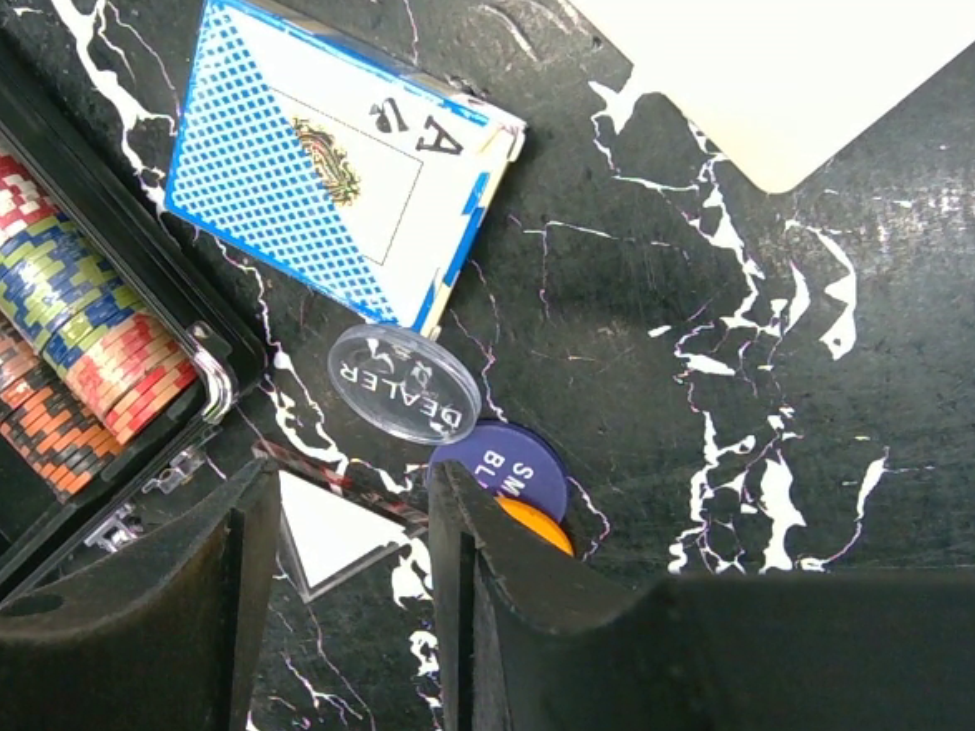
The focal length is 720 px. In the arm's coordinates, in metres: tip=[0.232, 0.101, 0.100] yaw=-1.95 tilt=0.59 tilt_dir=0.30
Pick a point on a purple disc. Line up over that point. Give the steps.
Purple disc: at (505, 456)
Spot straight below the gripper: (469, 336)
Error right in the image ~ 0.014 m
Error up in the image ~ -0.038 m
Image right, in the arm's axes = (cos(yaw), sin(yaw)) = (cos(-1.95), sin(-1.95)) = (-0.370, -0.929)
Image up, in the arm's axes = (-sin(yaw), cos(yaw)) = (0.929, -0.370)
Move = error right * image right + error up * image up = 0.014 * (-0.370, -0.929) + (-0.038) * (0.929, -0.370) = (-0.040, 0.001) m
Goal = tip + move = (0.232, 0.101) + (-0.040, 0.001) = (0.192, 0.102) m
Length of the move = sqrt((-0.040)**2 + 0.001**2) = 0.040 m
Lined up to begin with (within 0.02 m)? 0.040 >= 0.02, so no
